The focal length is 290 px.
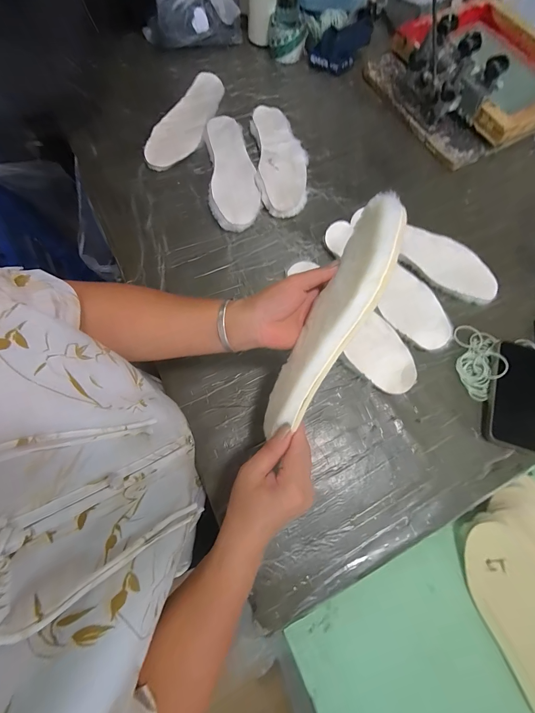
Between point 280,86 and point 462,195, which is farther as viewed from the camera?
point 280,86

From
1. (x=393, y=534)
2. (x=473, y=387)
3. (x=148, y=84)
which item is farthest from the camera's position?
(x=148, y=84)

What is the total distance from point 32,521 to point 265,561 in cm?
27.8

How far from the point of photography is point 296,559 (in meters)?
0.372

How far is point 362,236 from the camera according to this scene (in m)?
0.283

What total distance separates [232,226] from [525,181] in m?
0.599

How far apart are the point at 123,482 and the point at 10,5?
33.59 inches

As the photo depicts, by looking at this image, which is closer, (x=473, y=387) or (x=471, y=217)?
(x=473, y=387)

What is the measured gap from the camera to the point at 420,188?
21.75 inches

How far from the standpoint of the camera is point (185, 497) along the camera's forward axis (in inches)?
11.28

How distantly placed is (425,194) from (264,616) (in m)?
0.723

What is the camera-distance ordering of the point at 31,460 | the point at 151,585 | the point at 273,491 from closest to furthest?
the point at 31,460, the point at 151,585, the point at 273,491

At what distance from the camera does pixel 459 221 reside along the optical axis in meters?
0.544

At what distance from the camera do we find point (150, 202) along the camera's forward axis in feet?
1.781

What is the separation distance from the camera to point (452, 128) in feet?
1.972

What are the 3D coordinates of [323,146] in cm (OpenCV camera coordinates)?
(11.8, -44.3, 59.2)

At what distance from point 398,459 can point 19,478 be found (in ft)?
1.385

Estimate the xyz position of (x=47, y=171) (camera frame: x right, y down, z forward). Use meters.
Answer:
(-0.622, -0.523, 0.790)

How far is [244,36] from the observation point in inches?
26.33

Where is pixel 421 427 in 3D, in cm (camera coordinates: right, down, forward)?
(22.7, 10.3, 42.8)

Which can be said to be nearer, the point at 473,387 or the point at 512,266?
the point at 473,387

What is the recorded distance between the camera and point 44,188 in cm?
80.2

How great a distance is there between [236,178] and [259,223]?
101mm
